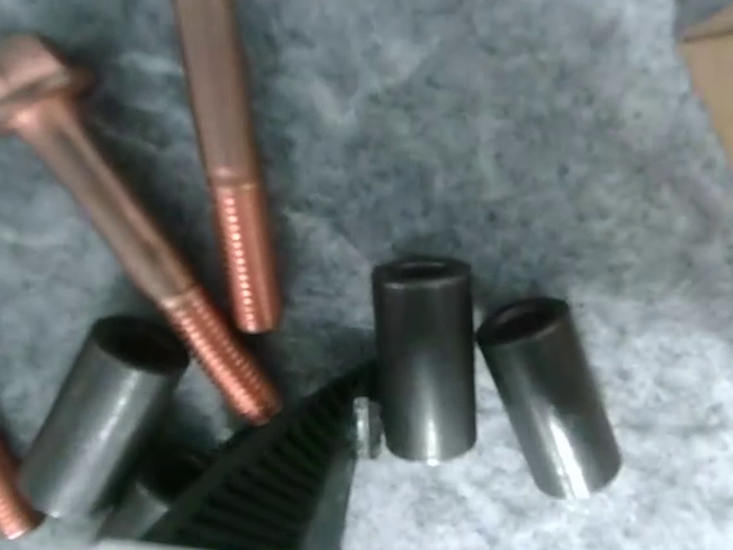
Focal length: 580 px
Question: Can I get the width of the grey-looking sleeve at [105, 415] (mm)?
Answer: Best guess: 16 mm.

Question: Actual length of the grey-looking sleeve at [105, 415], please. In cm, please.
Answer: Roughly 3.6 cm at its longest.

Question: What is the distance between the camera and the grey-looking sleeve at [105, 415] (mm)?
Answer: 93 mm.

